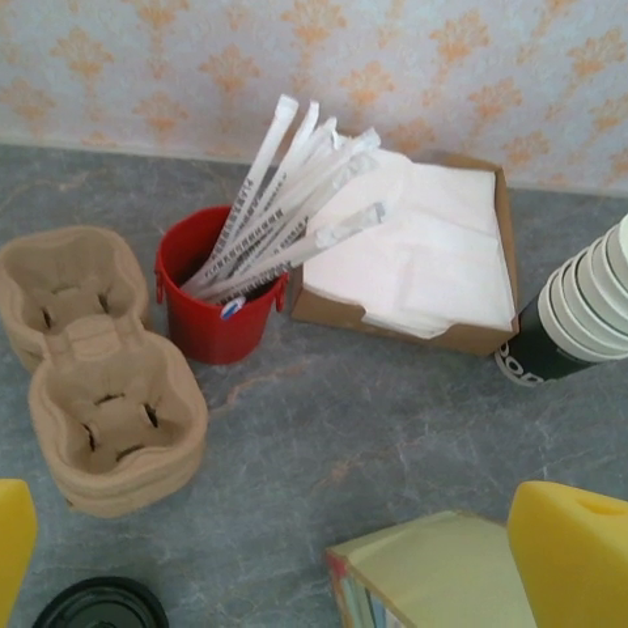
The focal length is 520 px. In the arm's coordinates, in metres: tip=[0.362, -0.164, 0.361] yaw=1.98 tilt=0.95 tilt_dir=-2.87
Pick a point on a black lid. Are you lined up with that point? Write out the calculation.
Black lid: pixel (97, 602)
Going straight down, the gripper lands at: (193, 565)
Error right in the image ≈ -0.064 m
Error up in the image ≈ -0.025 m
Image right, in the arm's axes = (cos(yaw), sin(yaw)) = (cos(1.98), sin(1.98)) = (-0.398, 0.917)
Image up, in the arm's axes = (-sin(yaw), cos(yaw)) = (-0.917, -0.398)
Move = error right × image right + error up × image up = -0.064 × (-0.398, 0.917) + (-0.025) × (-0.917, -0.398) = (0.048, -0.049) m
Goal = tip + move = (0.362, -0.164) + (0.048, -0.049) = (0.410, -0.213) m
Distance to move = √(0.048² + (-0.049)²) = 0.069 m
Lined up (within 0.02 m)? 0.069 ≥ 0.02, so no
